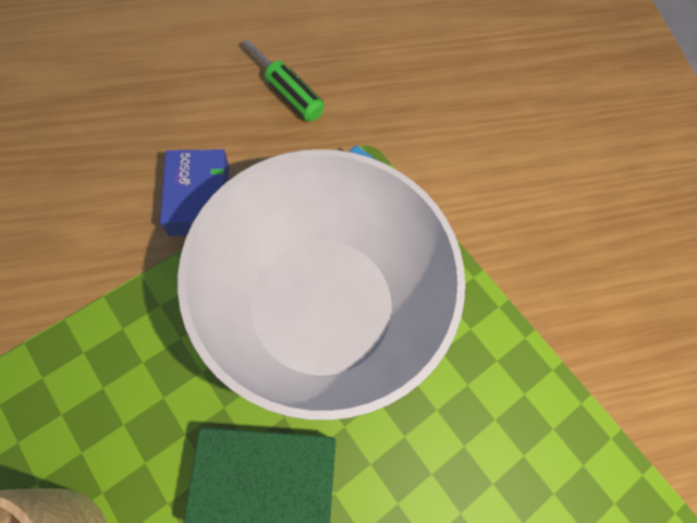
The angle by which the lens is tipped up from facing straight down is 22°.
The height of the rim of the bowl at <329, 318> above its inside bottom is 7.1 cm.
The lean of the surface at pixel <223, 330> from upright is 25°.
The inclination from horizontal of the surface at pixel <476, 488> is 0°.
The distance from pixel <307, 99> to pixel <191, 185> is 12.3 cm.
